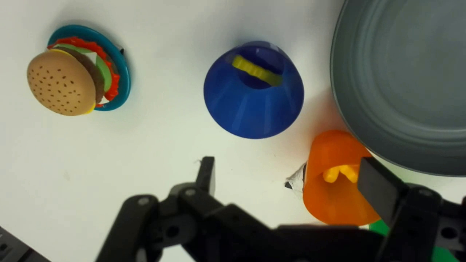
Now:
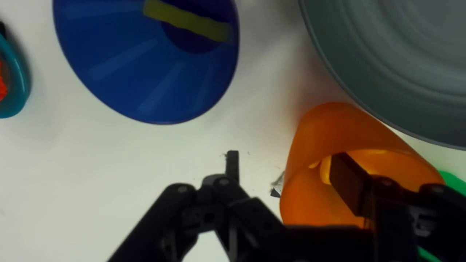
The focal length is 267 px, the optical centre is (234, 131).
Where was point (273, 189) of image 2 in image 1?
[287, 182]
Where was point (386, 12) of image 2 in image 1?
[378, 83]
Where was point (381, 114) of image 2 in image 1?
[367, 143]
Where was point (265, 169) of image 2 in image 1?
[283, 168]
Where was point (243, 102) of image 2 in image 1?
hidden
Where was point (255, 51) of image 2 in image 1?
hidden
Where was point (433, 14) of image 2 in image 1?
[405, 88]
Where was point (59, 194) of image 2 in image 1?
[122, 168]
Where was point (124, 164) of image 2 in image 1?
[181, 152]
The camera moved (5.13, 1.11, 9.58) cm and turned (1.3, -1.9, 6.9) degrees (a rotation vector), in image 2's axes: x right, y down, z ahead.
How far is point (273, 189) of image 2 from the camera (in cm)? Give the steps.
In image 1: (287, 182)
Lens distortion: small
With the camera's turn undone = (287, 182) rotated by (-1.3, 1.9, -6.9) degrees = (303, 181)
Shift in x = 303 - 273 = 30 px
Pixels from centre = 303 - 234 = 69 px
Depth = (focal length × move right - pixels from centre × move ahead) / shift = (267 × 5.13 - 69 × 9.58) / 30 = (1369.71 - 661.02) / 30 = 708.69 / 30 = 23.6 cm
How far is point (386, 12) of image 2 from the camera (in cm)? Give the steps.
In image 1: (378, 83)
Lens distortion: small
With the camera's turn undone = (378, 83) rotated by (-1.3, 1.9, -6.9) degrees = (382, 71)
Shift in y = 71 - 12 = 59 px
Pixels from centre = 71 - 131 = -60 px
Depth = (focal length × move down - pixels from centre × move ahead) / shift = (267 × 1.11 - (-60) × 9.58) / 59 = (296.37 - (-574.8)) / 59 = 871.17 / 59 = 14.8 cm
